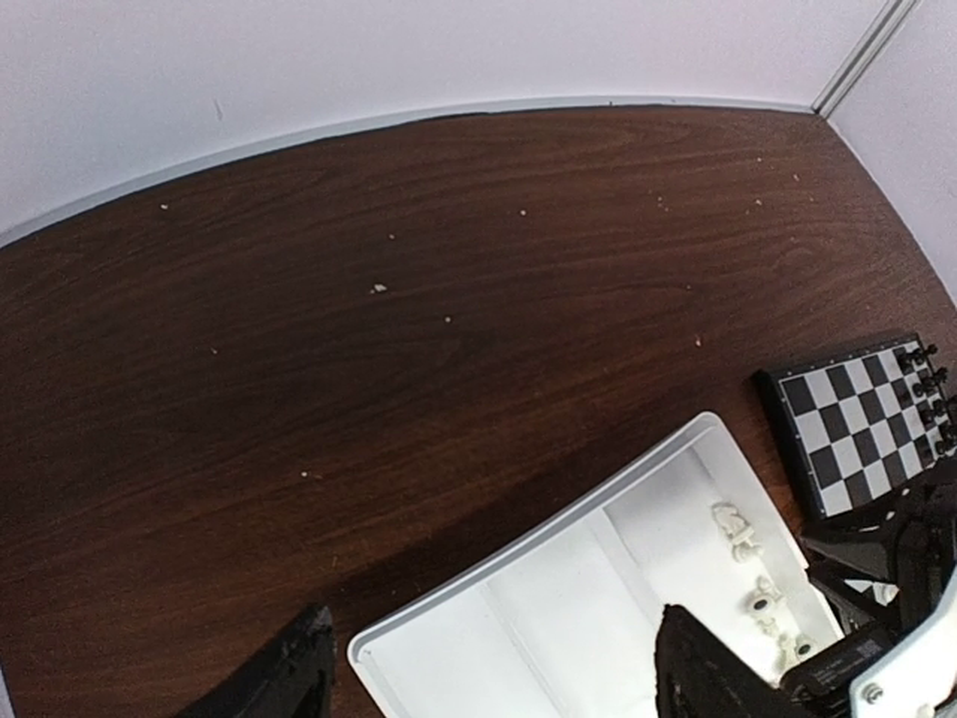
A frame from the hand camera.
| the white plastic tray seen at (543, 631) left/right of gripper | right |
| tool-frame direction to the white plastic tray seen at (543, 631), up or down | down |
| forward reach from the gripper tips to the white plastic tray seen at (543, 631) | 4.9 inches |
